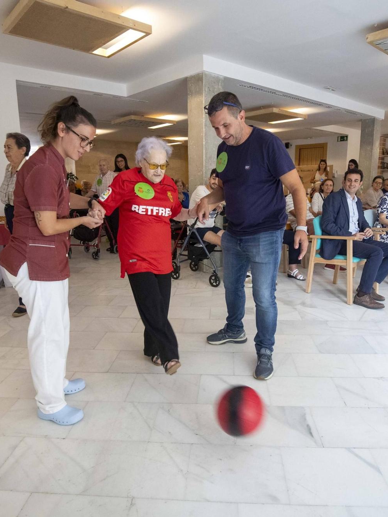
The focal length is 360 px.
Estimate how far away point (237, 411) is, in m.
1.959
